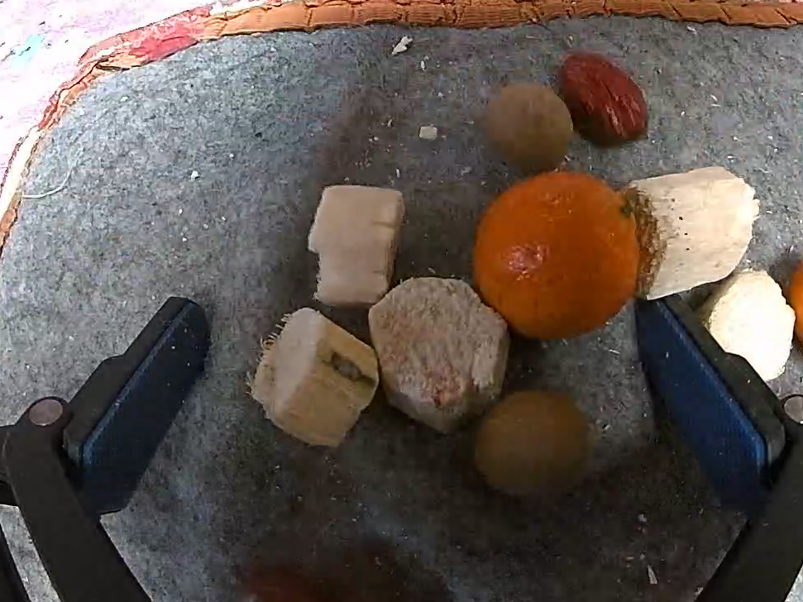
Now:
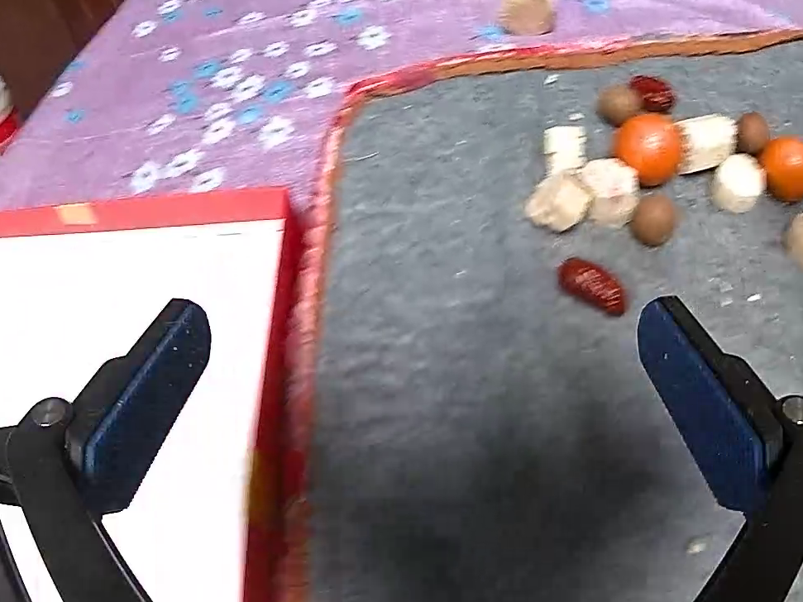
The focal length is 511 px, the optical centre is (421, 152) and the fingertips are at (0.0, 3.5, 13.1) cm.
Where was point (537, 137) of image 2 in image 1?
[317, 195]
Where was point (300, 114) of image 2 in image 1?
[30, 92]
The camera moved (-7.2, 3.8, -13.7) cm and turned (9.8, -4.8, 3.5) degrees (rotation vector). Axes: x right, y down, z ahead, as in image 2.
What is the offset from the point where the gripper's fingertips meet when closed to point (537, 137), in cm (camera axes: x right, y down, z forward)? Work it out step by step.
Same point in image 1: (317, 195)
Lens distortion: small
Corrected for the turn = (317, 195) rotated by (-9.8, 4.8, -3.5) degrees = (364, 289)
Shift in x = 364 - 537 = -173 px
Pixels from centre = 364 - 421 = -57 px
Depth = (focal length * move right - pixels from centre * move ahead) / shift = (511 * (-7.2) - (-57) * (-13.7)) / (-173) = (-3679.2 - 780.9) / (-173) = -4460.1 / (-173) = 25.8 cm
Right of the camera = (x - centre x) * depth / focal length = (537 - 421) * 25.8 / 511 = 5.9 cm
Down from the camera = (y - centre y) * depth / focal length = (137 - 152) * 25.8 / 511 = -0.8 cm
Offset = (right, down, depth) - fingertips = (5.9, -0.8, 25.8) - (0.0, 3.5, 13.1) = (5.9, -4.3, 12.7) cm
Between the fingers? no
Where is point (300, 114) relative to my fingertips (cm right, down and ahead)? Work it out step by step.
Same point in image 1: (30, 92)
Lens distortion: too large to triangulate
Depth by eye: about 31.5 cm
Right of the camera: about -7.6 cm
Down from the camera: about -2.4 cm
Offset = (right, down, depth) - fingertips = (-7.6, -2.4, 31.5) - (0.0, 3.5, 13.1) = (-7.6, -5.9, 18.4) cm
Between the fingers? no
